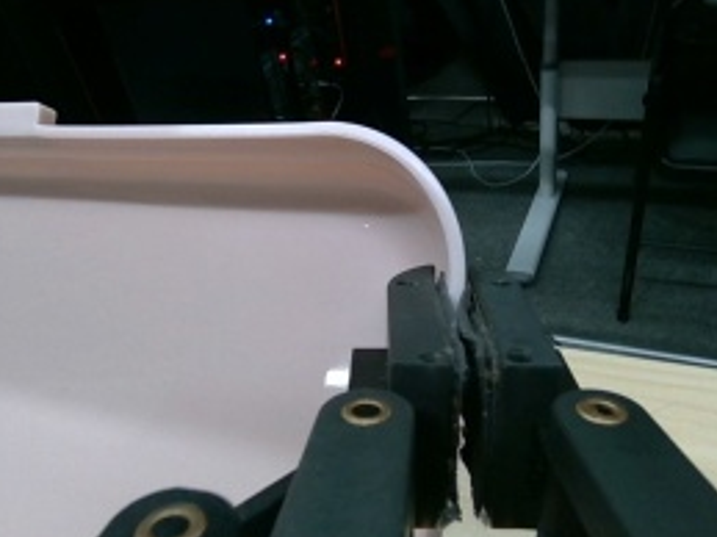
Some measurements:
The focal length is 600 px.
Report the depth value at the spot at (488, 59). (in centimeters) 185.3 centimeters
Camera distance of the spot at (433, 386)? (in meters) 0.077 meters
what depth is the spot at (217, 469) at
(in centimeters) 16.7 centimeters
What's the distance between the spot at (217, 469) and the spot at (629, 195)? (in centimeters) 166.5 centimeters
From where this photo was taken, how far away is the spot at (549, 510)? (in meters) 0.073 meters
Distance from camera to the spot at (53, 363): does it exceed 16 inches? no
